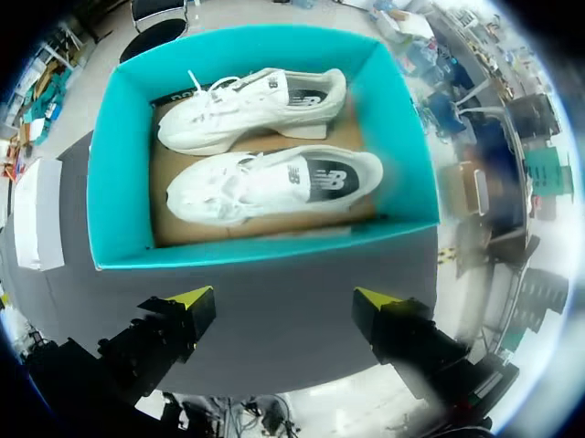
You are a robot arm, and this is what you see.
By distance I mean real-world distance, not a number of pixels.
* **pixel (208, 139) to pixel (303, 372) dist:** 48.5 centimetres
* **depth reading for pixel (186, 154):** 28.2 centimetres
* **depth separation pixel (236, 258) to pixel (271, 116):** 6.6 centimetres
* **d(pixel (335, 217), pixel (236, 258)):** 20.5 centimetres
